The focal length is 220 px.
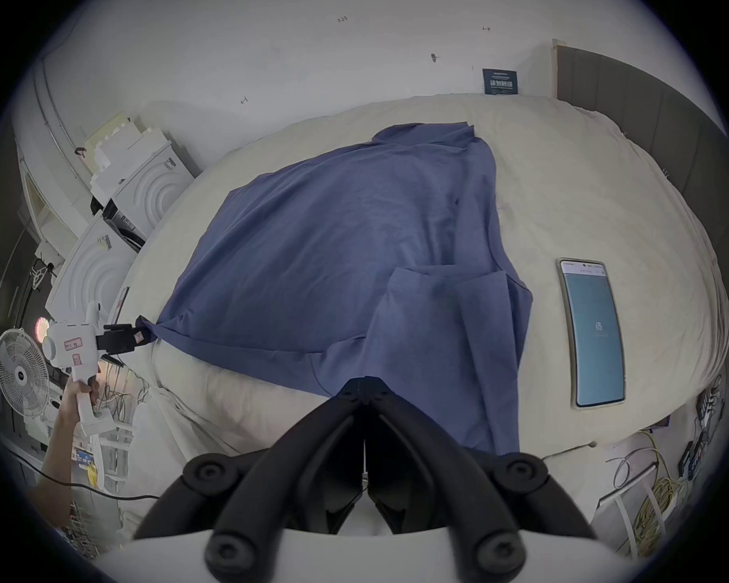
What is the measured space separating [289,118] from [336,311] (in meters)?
1.206

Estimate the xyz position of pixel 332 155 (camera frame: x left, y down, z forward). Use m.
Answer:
(0.070, -0.300, 0.432)

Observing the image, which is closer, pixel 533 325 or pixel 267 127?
pixel 533 325

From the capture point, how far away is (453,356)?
0.168 metres

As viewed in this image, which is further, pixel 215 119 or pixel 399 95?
pixel 215 119

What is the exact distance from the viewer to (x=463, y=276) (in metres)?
0.200

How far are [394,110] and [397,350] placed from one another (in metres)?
0.787

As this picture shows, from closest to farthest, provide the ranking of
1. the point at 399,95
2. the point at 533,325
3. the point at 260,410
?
the point at 533,325
the point at 260,410
the point at 399,95

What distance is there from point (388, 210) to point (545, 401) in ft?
0.974

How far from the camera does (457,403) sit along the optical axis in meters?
0.150

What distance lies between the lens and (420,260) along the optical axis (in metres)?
0.243

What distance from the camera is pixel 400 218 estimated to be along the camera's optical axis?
0.290 metres

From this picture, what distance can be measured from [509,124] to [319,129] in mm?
617

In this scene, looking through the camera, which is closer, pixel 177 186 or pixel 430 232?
pixel 430 232

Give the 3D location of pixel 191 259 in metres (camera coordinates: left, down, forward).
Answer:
(0.399, -0.072, 0.414)

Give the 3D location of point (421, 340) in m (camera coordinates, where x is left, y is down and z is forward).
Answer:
(-0.048, 0.041, 0.182)

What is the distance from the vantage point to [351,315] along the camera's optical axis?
234 mm

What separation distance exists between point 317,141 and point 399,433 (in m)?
0.727

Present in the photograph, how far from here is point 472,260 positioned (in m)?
0.212

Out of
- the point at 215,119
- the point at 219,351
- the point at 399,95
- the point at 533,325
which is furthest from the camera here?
the point at 215,119

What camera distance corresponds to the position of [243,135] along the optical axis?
98.4 cm

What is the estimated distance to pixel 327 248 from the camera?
11.73 inches
